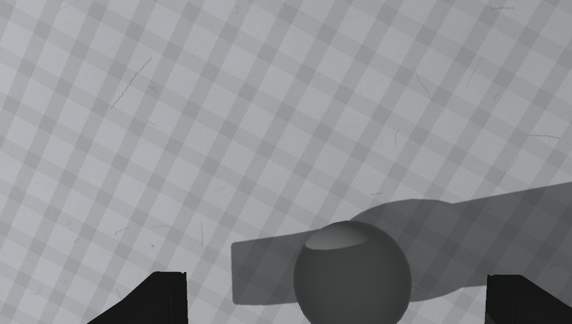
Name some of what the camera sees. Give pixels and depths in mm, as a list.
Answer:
- ball [352, 276]: 112 mm

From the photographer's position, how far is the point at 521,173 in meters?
0.137

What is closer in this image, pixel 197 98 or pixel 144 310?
pixel 144 310

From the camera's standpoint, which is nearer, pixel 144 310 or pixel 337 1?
pixel 144 310

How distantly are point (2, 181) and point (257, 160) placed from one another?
0.086 m

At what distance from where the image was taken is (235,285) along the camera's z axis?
0.486ft

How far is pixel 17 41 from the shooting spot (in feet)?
0.462

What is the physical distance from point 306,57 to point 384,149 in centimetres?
3.7

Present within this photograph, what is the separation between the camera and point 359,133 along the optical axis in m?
0.138

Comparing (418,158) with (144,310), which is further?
(418,158)

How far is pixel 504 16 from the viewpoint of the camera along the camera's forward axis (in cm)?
13.1

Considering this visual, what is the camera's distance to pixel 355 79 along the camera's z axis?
0.446 feet

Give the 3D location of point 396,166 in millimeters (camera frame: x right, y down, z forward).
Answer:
(35, 1, 139)

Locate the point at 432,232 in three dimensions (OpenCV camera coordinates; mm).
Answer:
(47, 23, 141)

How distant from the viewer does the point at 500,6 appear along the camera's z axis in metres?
0.130

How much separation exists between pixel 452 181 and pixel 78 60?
0.124 metres

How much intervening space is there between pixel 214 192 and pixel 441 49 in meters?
0.083

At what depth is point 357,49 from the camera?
0.135 metres
